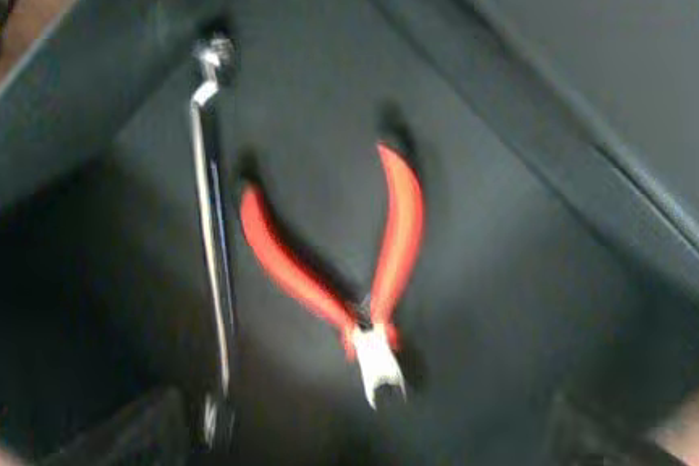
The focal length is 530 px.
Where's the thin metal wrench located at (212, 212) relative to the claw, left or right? Left
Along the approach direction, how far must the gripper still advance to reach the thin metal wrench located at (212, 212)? Around 12.6 cm
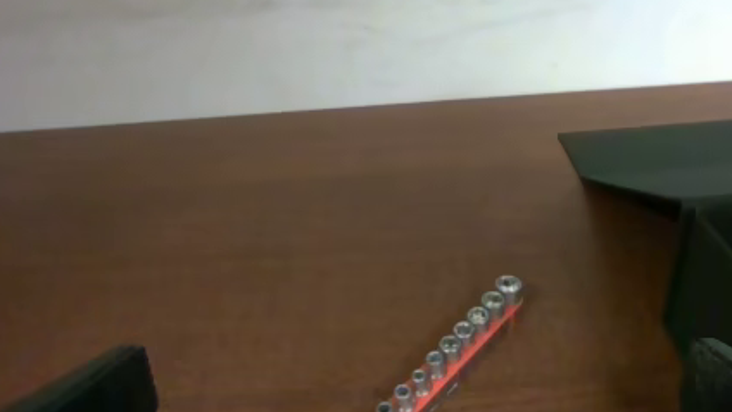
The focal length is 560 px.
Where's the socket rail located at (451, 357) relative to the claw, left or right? Right
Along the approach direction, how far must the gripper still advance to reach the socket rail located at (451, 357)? Around 15.1 cm
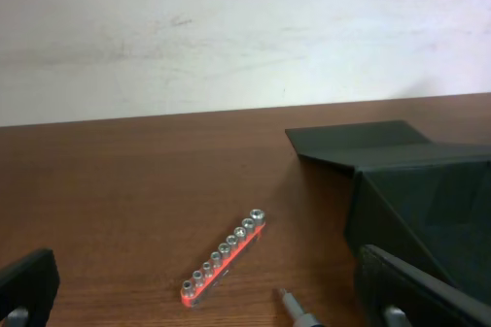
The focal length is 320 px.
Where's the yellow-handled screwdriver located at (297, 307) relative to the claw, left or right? Right
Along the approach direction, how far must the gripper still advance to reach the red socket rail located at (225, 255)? Around 15.1 cm
